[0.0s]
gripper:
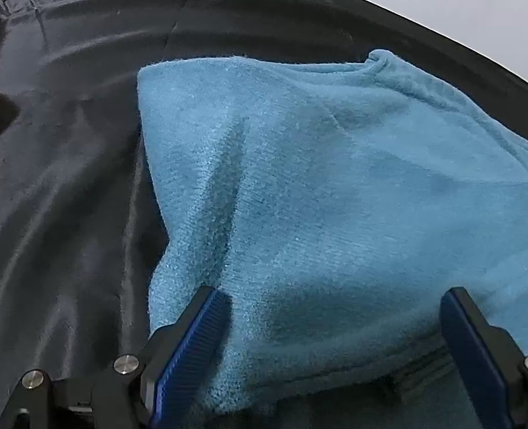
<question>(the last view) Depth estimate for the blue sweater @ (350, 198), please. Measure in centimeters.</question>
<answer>15.3</answer>
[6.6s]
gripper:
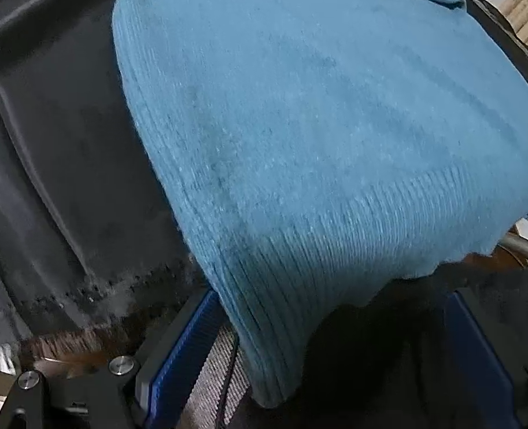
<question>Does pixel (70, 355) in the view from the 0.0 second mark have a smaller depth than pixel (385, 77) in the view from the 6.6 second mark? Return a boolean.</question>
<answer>True</answer>
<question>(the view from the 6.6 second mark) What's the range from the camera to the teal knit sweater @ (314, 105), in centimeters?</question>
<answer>17.3</answer>
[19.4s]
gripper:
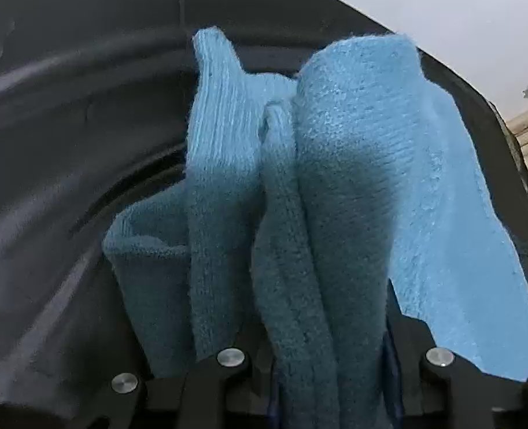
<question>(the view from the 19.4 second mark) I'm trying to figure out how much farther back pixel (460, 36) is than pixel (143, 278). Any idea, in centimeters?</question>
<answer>72.7</answer>
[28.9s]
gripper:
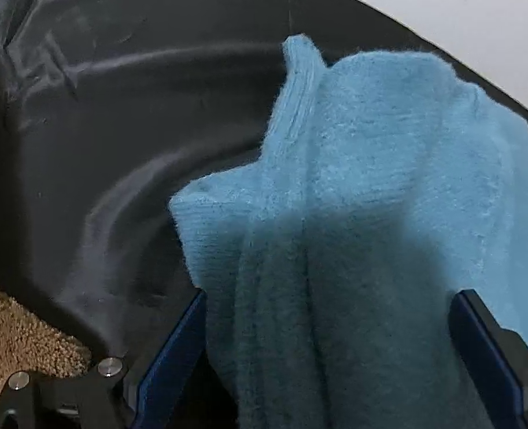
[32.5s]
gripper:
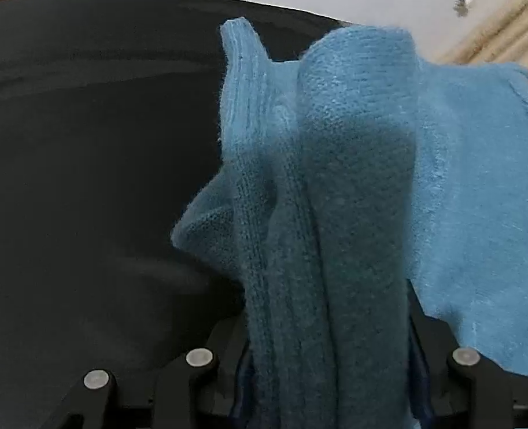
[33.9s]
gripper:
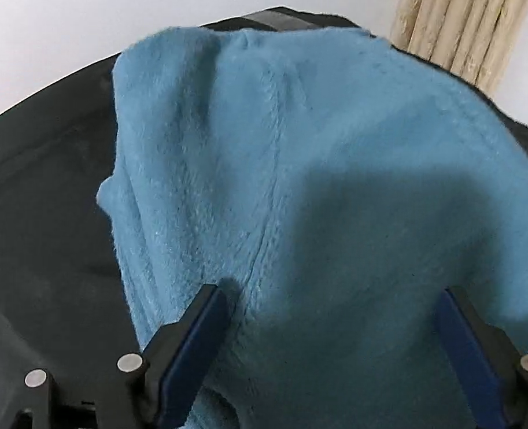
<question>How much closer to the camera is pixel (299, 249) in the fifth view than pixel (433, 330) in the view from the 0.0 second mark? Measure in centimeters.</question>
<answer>4.1</answer>
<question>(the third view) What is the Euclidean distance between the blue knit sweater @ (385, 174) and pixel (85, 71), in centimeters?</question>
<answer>13.4</answer>
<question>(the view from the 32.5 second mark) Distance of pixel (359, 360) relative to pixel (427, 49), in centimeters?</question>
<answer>109.3</answer>
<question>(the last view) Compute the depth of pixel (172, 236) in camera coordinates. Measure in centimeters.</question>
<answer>12.2</answer>
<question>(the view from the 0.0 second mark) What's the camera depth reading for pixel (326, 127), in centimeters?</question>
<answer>16.7</answer>
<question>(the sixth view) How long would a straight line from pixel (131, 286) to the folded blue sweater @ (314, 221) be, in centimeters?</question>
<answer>7.6</answer>
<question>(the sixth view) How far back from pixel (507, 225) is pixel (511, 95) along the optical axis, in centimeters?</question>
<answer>67.5</answer>
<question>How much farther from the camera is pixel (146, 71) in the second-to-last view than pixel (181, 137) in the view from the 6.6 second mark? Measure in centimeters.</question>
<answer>7.7</answer>
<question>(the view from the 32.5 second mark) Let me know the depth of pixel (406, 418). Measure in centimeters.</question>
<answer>7.8</answer>
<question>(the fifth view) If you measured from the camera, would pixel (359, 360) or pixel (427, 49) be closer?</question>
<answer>pixel (359, 360)</answer>
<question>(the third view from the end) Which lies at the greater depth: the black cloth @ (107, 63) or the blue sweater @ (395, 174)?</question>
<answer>black cloth</answer>
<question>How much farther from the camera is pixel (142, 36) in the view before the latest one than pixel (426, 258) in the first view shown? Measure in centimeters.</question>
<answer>8.6</answer>
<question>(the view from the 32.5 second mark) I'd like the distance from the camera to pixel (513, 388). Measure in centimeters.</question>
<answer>6.1</answer>
